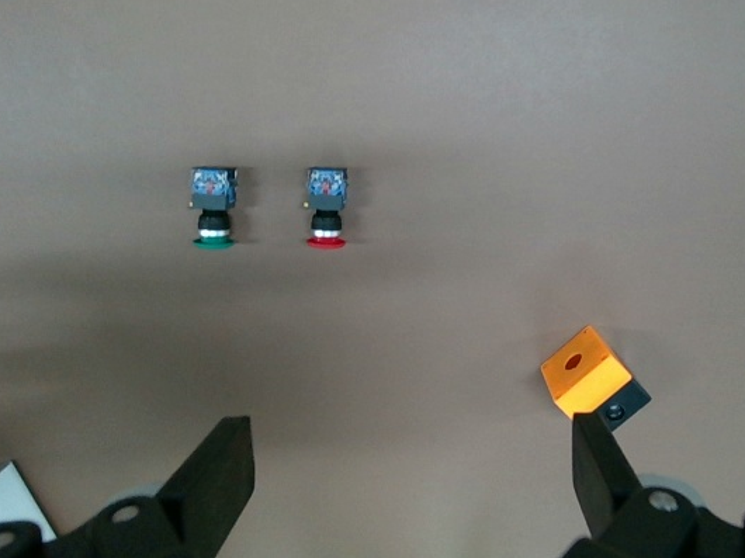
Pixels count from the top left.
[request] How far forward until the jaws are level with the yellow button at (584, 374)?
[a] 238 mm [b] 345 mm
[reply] [b]
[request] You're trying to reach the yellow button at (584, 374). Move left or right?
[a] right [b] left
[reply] [a]
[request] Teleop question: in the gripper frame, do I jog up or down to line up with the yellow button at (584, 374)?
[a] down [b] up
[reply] [a]
